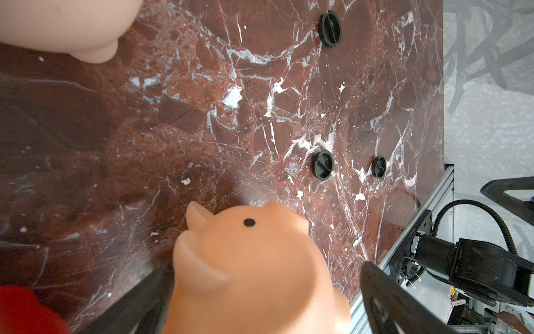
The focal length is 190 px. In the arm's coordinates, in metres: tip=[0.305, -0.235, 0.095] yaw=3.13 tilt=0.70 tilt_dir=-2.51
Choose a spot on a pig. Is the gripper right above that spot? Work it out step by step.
Pig: pixel (256, 267)
Spot straight below the gripper: (212, 221)
Error right in the picture ≈ -0.007 m (measured parallel to the ground, though from here the point appears right of the landing spot)
Error up in the picture ≈ 0.006 m (measured parallel to the ground, though from here the point appears below the landing spot)
Picture right, in the arm's axes = (cos(yaw), sin(yaw)) = (cos(3.13), sin(3.13)) = (-1.000, 0.012)
Picture up, in the arm's axes = (-sin(yaw), cos(yaw)) = (-0.012, -1.000)
Move = error right · picture right + error up · picture up = -0.007 · (-1.000, 0.012) + 0.006 · (-0.012, -1.000) = (0.007, -0.006) m
Target = tip + move = (0.305, -0.235) + (0.007, -0.006) = (0.312, -0.241) m
Length of the move = √(0.007² + (-0.006)²) = 0.009 m
Lined up (within 0.02 m)? 0.009 < 0.02, so yes
